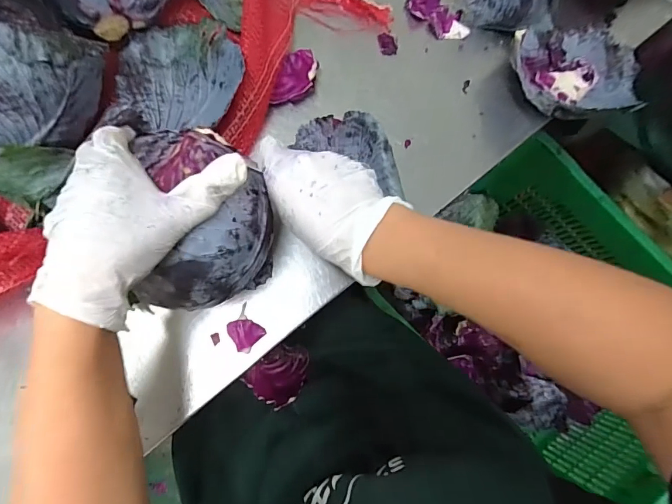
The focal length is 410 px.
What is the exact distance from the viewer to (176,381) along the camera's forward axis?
395 millimetres

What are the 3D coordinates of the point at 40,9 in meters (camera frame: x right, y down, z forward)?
(-0.251, -0.205, 0.337)

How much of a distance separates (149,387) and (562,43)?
1.887 feet

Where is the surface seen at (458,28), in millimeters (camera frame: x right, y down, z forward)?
(136, -251, 489)

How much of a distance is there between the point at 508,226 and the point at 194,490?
2.593 feet

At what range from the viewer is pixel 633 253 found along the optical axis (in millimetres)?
740

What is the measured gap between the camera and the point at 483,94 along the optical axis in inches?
19.02

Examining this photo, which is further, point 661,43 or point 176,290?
point 661,43

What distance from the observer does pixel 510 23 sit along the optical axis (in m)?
0.484

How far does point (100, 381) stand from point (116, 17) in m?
0.351

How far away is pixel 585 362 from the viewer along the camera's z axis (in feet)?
0.844

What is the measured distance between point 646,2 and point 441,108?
0.962ft

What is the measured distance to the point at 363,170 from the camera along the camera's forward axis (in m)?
0.325

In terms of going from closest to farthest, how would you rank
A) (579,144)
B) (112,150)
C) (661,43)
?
(112,150) < (661,43) < (579,144)

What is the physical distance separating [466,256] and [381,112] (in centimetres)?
25.5

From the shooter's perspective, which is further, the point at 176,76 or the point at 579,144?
the point at 579,144

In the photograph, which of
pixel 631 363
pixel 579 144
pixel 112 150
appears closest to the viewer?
pixel 631 363

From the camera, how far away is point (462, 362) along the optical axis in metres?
0.870

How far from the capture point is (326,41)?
47.9 cm

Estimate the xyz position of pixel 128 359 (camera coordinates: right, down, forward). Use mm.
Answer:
(-208, 108, 390)

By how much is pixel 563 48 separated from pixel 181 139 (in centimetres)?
43.2

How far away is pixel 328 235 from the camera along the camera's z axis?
0.306 m
